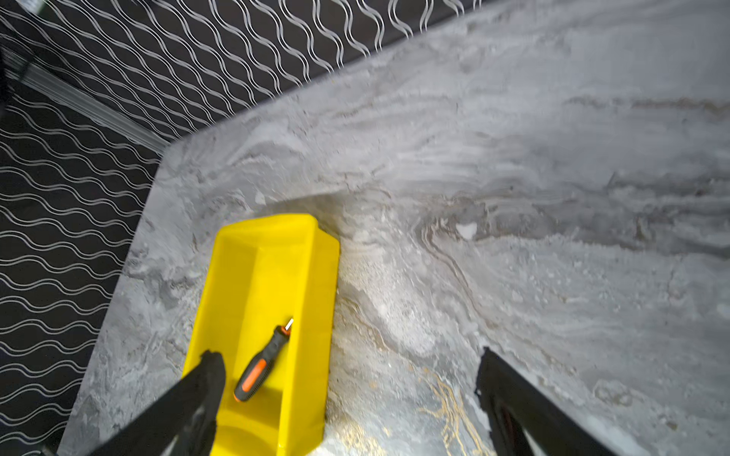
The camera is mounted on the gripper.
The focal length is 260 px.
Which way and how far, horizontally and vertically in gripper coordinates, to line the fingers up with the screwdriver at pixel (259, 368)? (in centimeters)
left by 11.3 / down by 20.6
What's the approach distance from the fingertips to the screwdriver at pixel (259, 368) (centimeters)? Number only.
14.7
